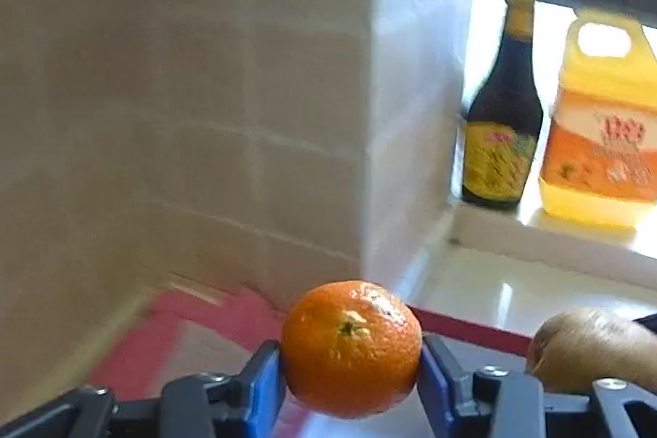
1. Please work out how wide the mandarin at 352,349 is. (in centimetres) Format: JSON
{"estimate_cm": 3.6}
